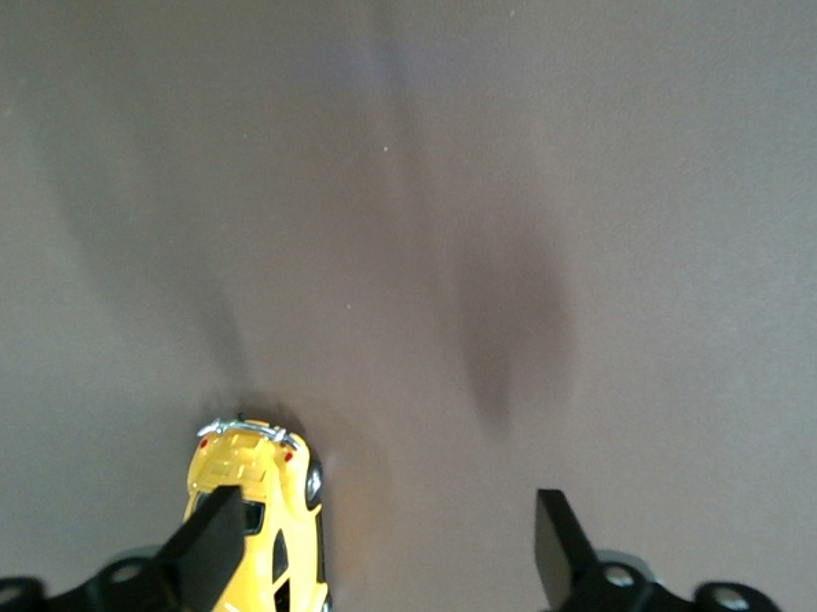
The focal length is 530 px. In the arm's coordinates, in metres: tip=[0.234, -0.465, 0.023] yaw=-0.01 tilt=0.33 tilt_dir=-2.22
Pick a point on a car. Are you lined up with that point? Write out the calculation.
Car: pixel (278, 596)
Where the gripper would land: (414, 447)
Error right in the picture ≈ -0.048 m
Error up in the picture ≈ -0.056 m
Picture right, in the arm's axes = (cos(yaw), sin(yaw)) = (cos(-0.01), sin(-0.01)) = (1.000, -0.010)
Picture up, in the arm's axes = (-sin(yaw), cos(yaw)) = (0.010, 1.000)
Move = error right · picture right + error up · picture up = -0.048 · (1.000, -0.010) + (-0.056) · (0.010, 1.000) = (-0.049, -0.056) m
Goal = tip + move = (0.234, -0.465) + (-0.049, -0.056) = (0.185, -0.521) m
Length of the move = √((-0.049)² + (-0.056)²) = 0.074 m
Lined up (within 0.02 m)? 0.074 ≥ 0.02, so no
